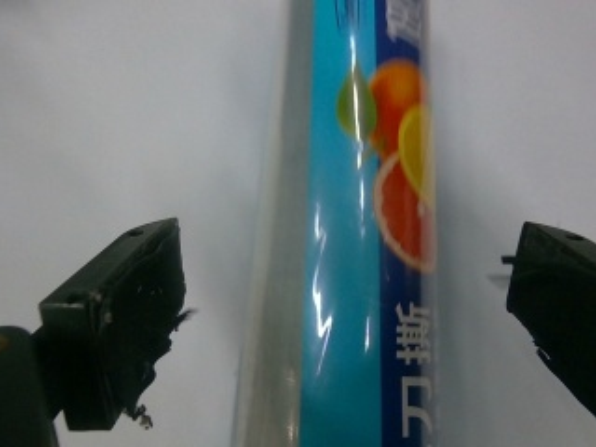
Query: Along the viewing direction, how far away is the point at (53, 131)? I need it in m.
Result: 0.180
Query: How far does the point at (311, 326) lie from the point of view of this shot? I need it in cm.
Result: 10.5
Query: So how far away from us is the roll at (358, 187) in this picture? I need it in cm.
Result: 11.2
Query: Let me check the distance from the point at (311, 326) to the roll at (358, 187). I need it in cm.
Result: 4.0
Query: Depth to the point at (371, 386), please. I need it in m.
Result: 0.099
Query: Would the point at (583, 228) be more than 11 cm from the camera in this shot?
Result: yes
